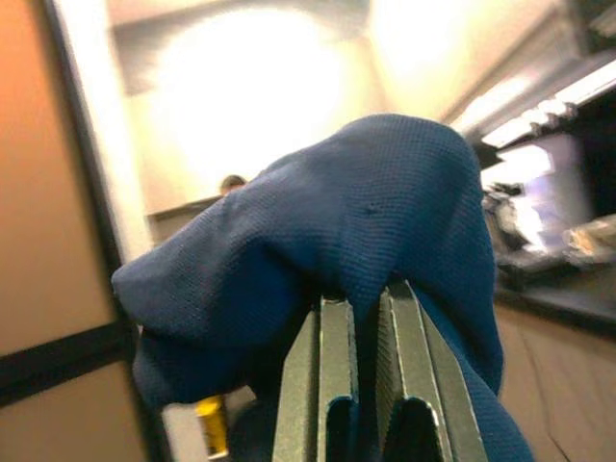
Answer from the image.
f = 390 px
<question>The point at [17, 62] or the point at [537, 45], farther from camera?</question>
<answer>the point at [537, 45]</answer>
<question>Compare the point at [279, 421] with the point at [336, 180]: which one is closer to the camera?</question>
<answer>the point at [279, 421]</answer>
<question>How far away from the viewer does the point at [307, 239] sit? [cm] Round it.</question>
<answer>9 cm</answer>
<question>I want to know how far the point at [281, 323] is from the camera. [cm] Round it.</question>
<answer>10 cm</answer>
<question>What is the distance between the camera and the point at [456, 160]? [cm] Round it.</question>
<answer>11 cm</answer>
<question>What distance is there between the point at [307, 239] and the point at [281, 323]? [cm] Round it.</question>
<answer>3 cm</answer>
